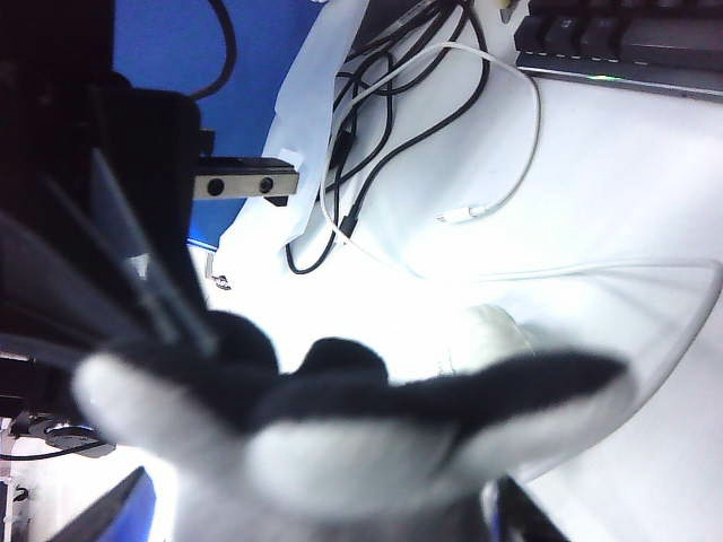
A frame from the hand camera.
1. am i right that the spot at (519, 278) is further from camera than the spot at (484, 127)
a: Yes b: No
b
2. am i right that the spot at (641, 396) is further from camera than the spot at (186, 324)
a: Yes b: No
a
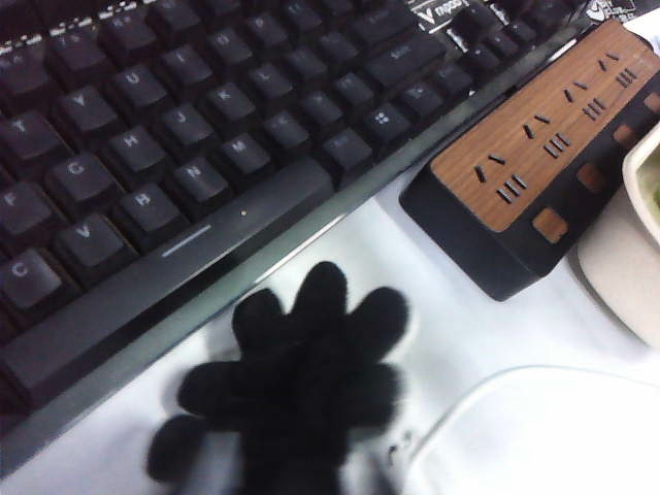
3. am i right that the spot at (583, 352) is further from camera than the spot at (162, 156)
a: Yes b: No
a
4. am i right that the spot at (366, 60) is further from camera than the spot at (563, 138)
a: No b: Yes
a
